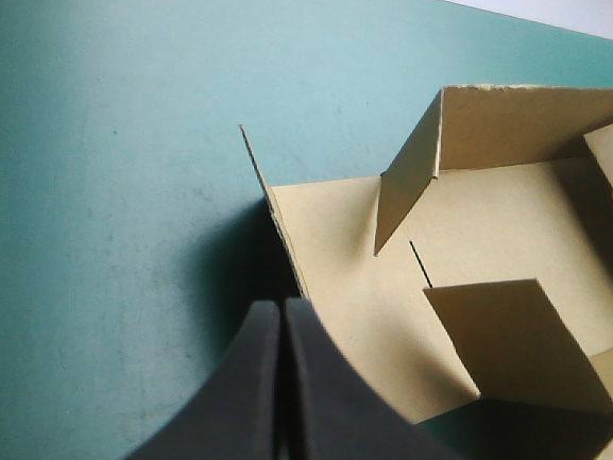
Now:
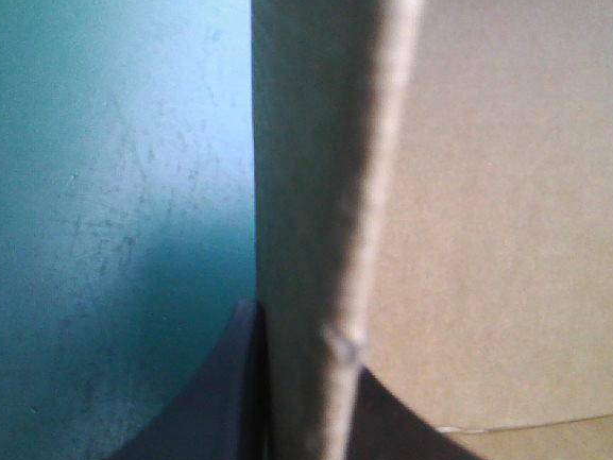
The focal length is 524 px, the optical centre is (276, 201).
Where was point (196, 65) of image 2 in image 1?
[340, 153]
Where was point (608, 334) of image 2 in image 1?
out of view
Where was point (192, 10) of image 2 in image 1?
[324, 121]
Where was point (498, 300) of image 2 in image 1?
out of view
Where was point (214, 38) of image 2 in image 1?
[343, 135]
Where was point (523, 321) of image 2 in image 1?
out of view
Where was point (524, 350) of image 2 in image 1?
out of view
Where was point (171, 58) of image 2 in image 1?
[325, 152]
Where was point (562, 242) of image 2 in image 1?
out of view
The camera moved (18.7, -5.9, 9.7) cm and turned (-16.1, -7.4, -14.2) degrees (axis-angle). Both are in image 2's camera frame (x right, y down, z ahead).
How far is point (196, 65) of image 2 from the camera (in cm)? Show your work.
In image 1: (340, 153)
Lens distortion: small
With the camera's turn undone = (340, 153) rotated by (16.1, 7.4, 14.2) degrees = (447, 23)
Disparity in x = 447 - 196 = 251 px
Pixels from centre = 447 - 276 = 171 px
Depth = (focal length · move right - pixels from centre · move ahead) / disparity = (524 · 18.7 - 171 · 9.7) / 251 = (9798.8 - 1658.7) / 251 = 8140.1 / 251 = 32.4 cm
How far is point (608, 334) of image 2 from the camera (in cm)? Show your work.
In image 1: out of view, so can't triangulate
Estimated depth ≈ 17.4 cm
